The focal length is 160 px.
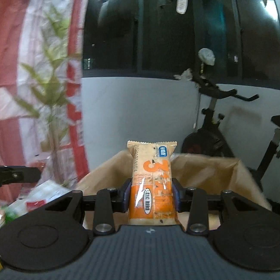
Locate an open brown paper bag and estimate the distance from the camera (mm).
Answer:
(212, 172), 344 mm

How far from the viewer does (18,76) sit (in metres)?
0.47

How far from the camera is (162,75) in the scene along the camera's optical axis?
1.44m

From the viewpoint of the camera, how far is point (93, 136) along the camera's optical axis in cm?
119.5

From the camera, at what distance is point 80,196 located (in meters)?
0.09

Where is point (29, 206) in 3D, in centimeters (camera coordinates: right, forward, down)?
(-39.3, 43.5, 22.9)

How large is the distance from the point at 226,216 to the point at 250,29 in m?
1.70

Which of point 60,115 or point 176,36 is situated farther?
point 176,36

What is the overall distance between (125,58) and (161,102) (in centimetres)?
51.6

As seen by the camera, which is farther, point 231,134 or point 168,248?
point 231,134

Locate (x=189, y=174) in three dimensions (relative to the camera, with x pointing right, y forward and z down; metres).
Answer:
(0.118, 0.365, 0.082)

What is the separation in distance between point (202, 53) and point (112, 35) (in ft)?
3.02

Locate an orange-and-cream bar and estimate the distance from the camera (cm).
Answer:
[151, 184], 12.1 cm

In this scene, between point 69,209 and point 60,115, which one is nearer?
point 69,209

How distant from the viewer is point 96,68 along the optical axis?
122.6cm

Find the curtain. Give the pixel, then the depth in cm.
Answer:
(43,85), 59.4 cm

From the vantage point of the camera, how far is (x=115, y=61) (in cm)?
128.2

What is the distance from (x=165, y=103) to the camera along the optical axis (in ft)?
4.67

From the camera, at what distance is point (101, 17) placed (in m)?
1.10

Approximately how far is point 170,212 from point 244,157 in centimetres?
135.7
